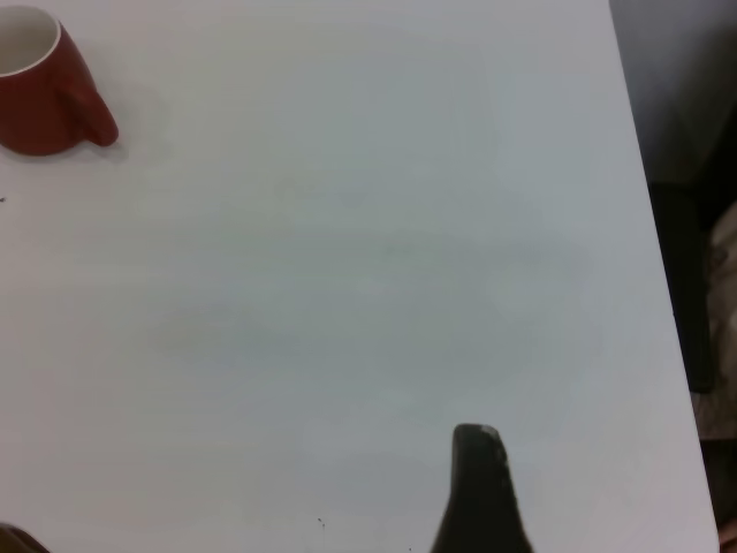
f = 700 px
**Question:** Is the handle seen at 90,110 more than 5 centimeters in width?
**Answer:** no

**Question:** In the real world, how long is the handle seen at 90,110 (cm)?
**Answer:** 5.7 centimeters

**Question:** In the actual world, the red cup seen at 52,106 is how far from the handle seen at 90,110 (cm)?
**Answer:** 2.7 centimeters

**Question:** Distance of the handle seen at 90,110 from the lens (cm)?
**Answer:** 53.4 centimeters

